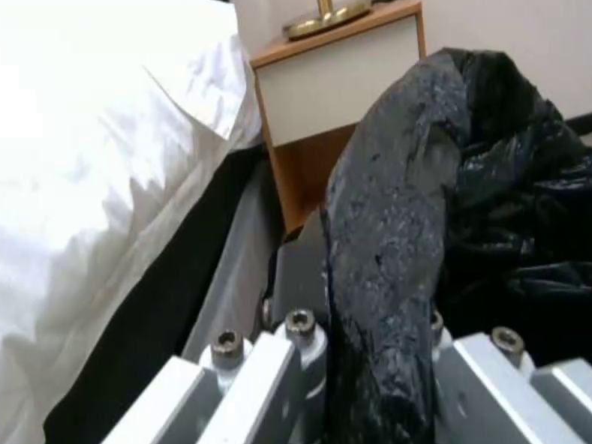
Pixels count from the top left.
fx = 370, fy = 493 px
[request] How far away does the spot at 136,174 sit from the point where this was shot? Tell me briefly.
[reply] Somewhere near 0.460 meters.
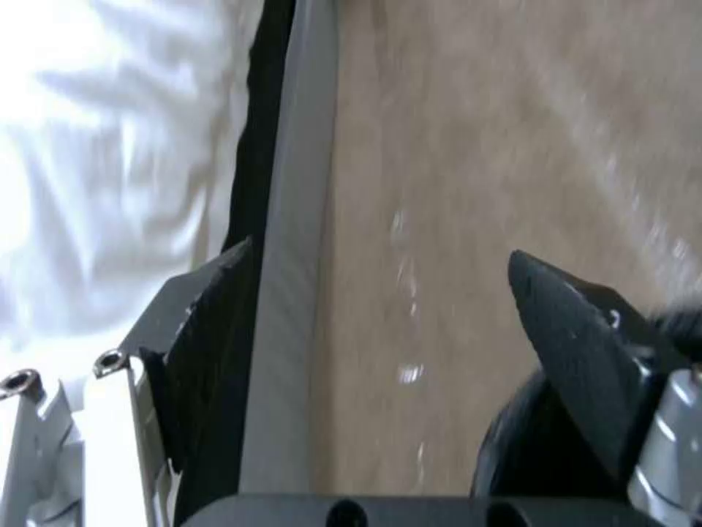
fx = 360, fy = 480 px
[request] How far away does the spot at 2,323 sit from the point where this was shot? Tell me briefly.
[reply] Somewhere near 0.206 meters.
